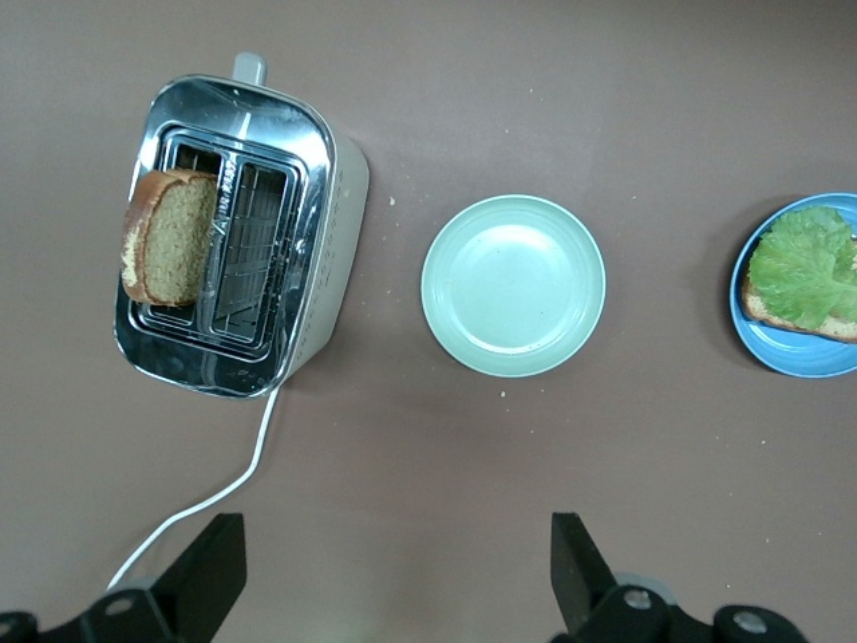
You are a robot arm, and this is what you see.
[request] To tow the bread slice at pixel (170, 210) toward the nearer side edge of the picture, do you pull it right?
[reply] no
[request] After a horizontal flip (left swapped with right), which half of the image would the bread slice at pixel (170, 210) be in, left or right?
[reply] right
